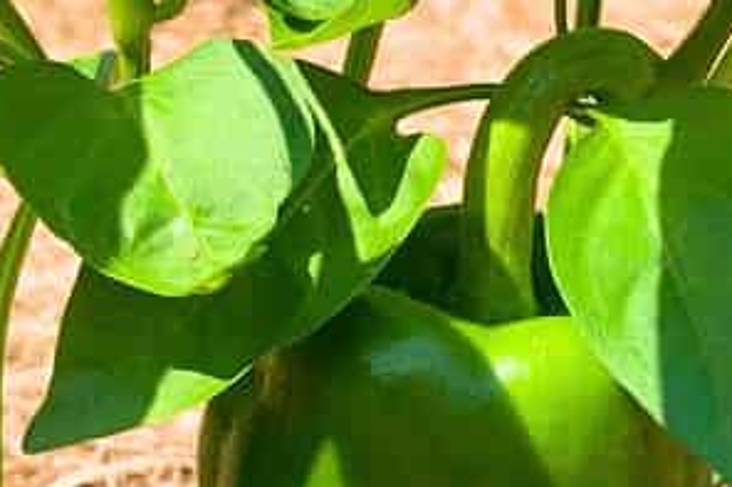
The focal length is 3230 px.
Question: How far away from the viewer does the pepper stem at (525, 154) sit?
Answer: It's roughly 19.5 inches from the lens.

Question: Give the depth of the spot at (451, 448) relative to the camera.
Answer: I'd estimate 19.2 inches.

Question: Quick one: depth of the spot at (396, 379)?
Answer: That's 19.2 inches.

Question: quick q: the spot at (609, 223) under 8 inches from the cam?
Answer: no

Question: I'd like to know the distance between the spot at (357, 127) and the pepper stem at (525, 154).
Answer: It comes to 1.1 inches.

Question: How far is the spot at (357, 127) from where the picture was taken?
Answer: Its depth is about 19.1 inches.

